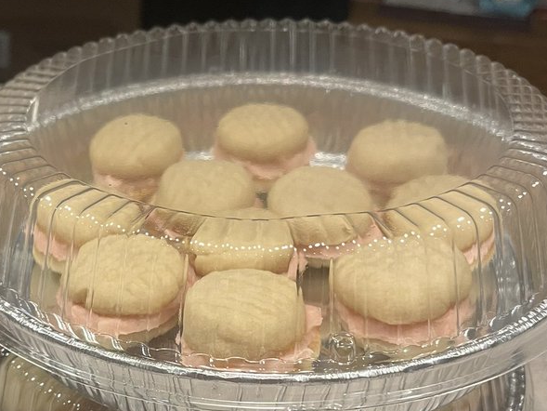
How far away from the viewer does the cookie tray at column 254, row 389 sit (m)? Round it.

Roughly 0.45 m.

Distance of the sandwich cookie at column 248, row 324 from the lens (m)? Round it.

Roughly 0.46 m.

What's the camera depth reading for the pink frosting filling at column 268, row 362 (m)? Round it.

Roughly 0.46 m.

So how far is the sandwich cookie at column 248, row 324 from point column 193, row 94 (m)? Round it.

Roughly 0.22 m.

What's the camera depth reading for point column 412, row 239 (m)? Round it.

Roughly 0.48 m.

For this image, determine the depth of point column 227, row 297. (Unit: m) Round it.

Roughly 0.46 m.

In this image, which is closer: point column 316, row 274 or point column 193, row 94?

Point column 316, row 274.

